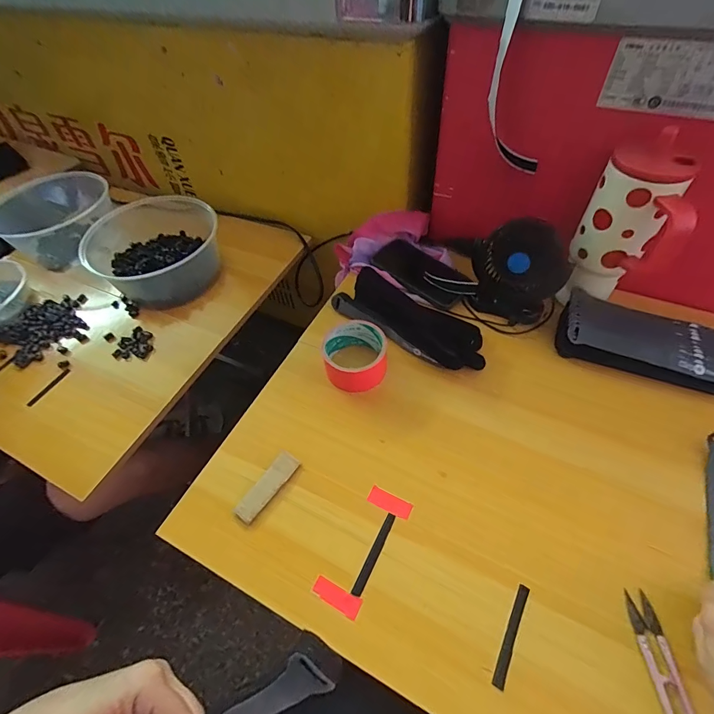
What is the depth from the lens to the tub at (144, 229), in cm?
70.7
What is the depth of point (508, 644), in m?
0.339
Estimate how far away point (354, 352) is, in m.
0.480
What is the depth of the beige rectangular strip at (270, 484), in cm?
42.9
